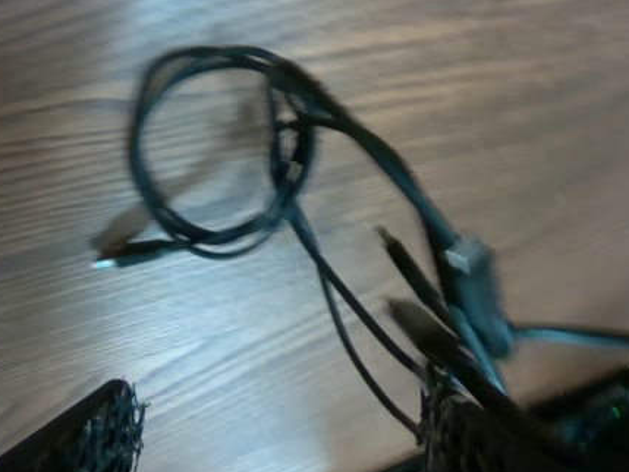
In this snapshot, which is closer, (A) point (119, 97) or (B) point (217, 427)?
(A) point (119, 97)

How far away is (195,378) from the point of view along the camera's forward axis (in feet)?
1.021

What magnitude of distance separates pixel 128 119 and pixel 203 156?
41 millimetres

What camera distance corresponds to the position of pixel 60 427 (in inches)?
2.75

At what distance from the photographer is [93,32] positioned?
20.7 centimetres

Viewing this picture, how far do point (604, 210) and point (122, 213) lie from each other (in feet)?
1.183

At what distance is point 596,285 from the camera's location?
0.427m

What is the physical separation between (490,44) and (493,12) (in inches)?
0.68

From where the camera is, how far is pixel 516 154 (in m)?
0.330

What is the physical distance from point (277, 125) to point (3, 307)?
0.176m

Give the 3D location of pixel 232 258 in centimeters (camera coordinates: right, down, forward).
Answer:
(-4.9, 1.4, 28.3)

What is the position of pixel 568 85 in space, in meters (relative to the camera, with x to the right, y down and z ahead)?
(0.166, -0.098, 0.321)

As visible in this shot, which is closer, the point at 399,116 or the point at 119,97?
the point at 119,97

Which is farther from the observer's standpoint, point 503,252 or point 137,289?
point 503,252

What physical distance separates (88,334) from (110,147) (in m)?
0.113

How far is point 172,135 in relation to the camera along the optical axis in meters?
0.239

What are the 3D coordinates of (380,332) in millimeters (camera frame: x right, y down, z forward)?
(48, 71, 356)

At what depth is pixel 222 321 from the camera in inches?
11.81

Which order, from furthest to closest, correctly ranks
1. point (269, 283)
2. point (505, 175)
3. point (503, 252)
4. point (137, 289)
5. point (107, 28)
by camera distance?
point (503, 252) → point (505, 175) → point (269, 283) → point (137, 289) → point (107, 28)

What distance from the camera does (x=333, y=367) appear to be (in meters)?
0.353

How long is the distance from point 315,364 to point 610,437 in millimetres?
286

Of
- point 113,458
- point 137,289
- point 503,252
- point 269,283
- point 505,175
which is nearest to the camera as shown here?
point 113,458

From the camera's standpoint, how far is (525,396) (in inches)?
18.25
